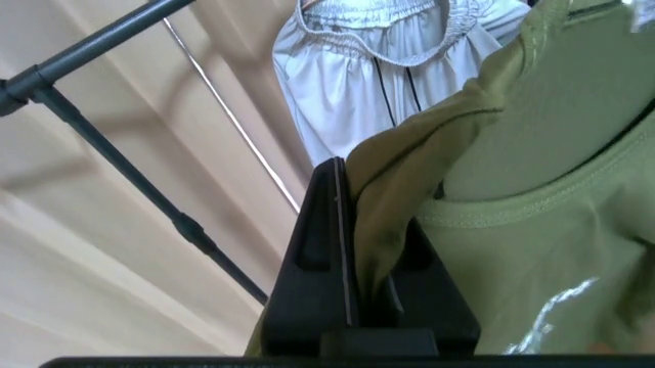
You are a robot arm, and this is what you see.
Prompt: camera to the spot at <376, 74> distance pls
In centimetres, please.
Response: The depth is 54.8 cm.

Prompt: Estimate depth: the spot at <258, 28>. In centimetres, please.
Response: Maybe 65.1 cm.

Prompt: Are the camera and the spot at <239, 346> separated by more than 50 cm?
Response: yes

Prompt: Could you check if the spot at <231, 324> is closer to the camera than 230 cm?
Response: yes

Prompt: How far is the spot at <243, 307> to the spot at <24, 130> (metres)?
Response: They're about 0.759 m apart.

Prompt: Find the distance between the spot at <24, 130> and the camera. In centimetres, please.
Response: Estimated at 58.3 cm.

